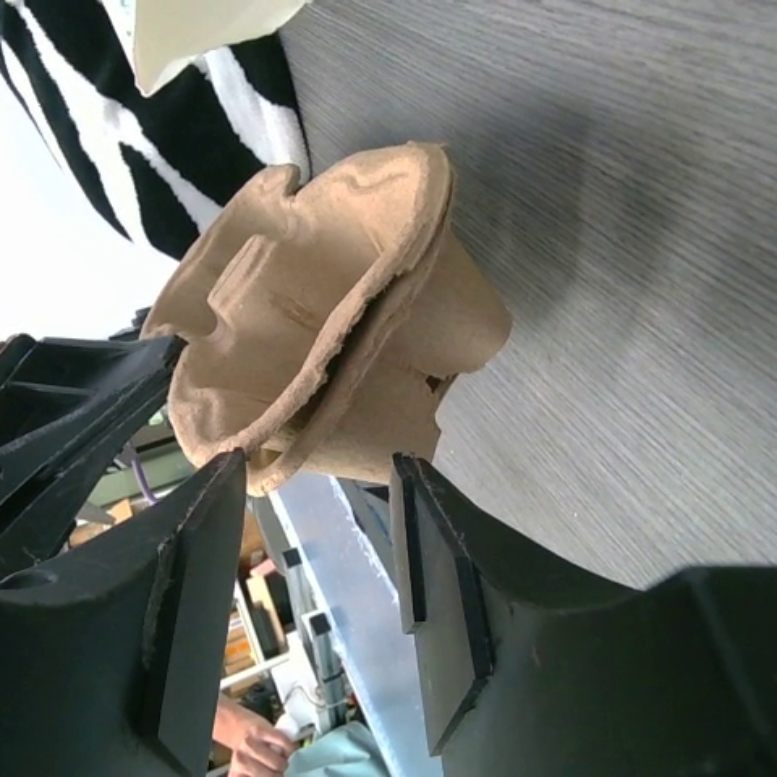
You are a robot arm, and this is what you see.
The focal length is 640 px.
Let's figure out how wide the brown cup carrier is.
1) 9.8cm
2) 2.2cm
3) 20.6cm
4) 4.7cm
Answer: 1
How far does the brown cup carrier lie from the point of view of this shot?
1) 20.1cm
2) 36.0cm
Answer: 1
